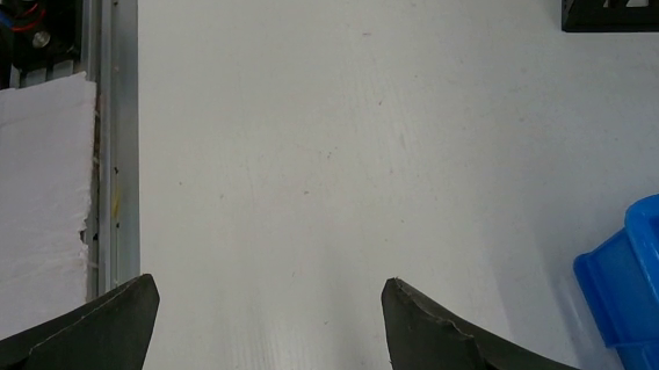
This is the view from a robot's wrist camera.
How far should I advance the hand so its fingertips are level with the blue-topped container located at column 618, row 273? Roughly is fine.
5 centimetres

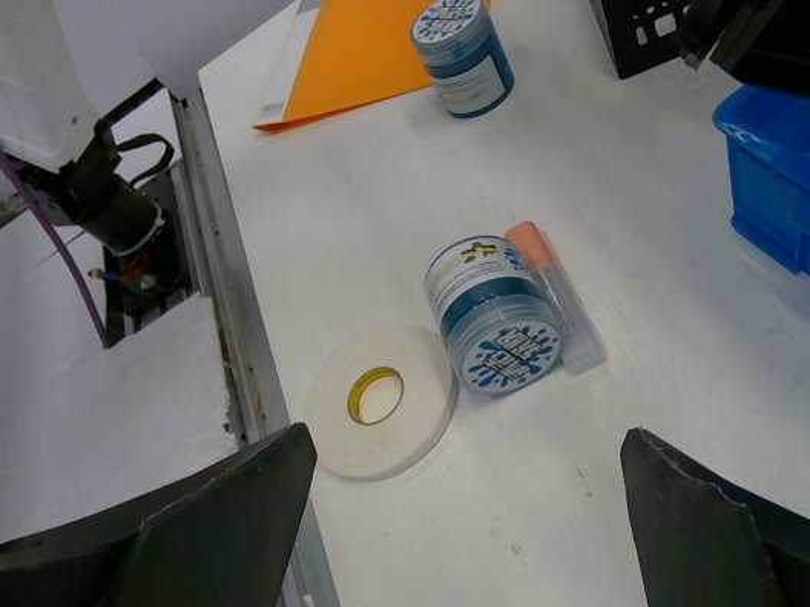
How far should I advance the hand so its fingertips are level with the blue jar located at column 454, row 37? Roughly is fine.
40 centimetres

